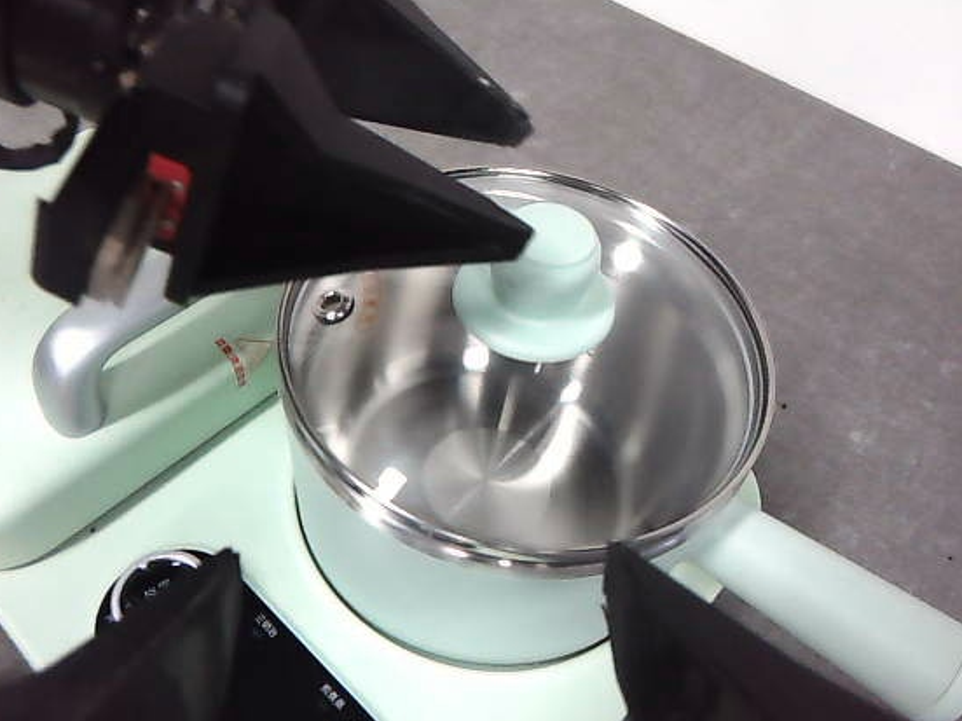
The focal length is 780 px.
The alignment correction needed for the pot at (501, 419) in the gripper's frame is 3.2 cm right and 5.5 cm down.
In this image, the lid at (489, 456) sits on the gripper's right.
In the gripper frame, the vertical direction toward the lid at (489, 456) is down.
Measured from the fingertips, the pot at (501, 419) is 19.3 cm away.
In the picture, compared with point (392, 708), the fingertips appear higher.
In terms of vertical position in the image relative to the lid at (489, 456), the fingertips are further down.
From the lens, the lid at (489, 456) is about 31.7 cm away.
